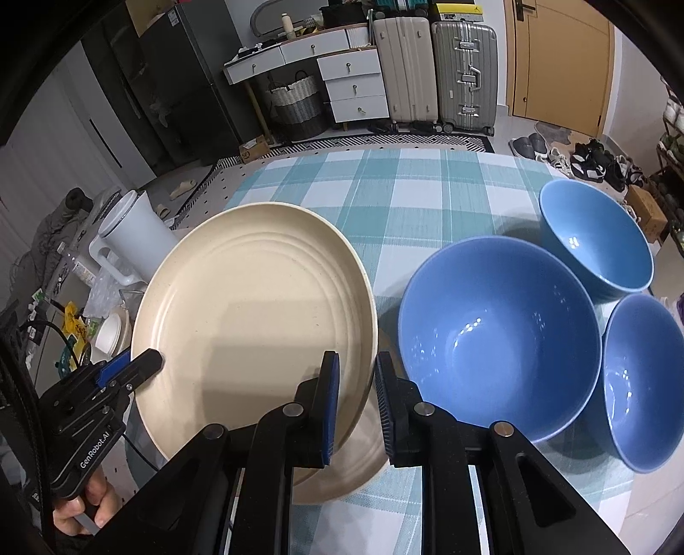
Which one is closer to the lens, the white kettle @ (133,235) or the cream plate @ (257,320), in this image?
The cream plate sits closer.
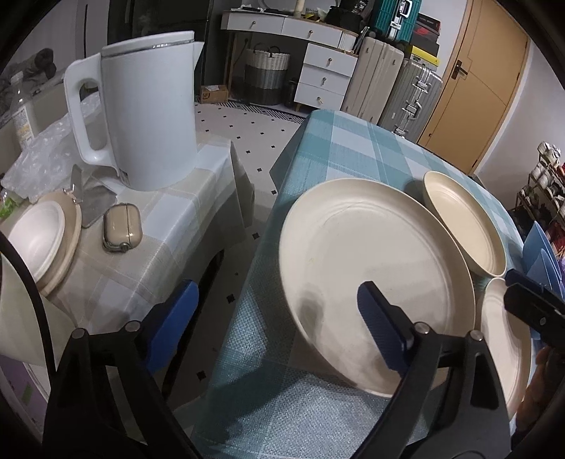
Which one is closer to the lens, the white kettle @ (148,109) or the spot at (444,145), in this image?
The white kettle @ (148,109) sits closer.
